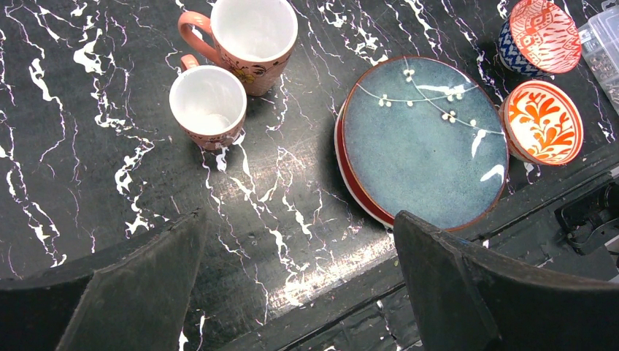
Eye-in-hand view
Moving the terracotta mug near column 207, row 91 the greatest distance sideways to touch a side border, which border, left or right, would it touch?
right
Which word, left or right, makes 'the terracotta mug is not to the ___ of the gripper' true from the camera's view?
right
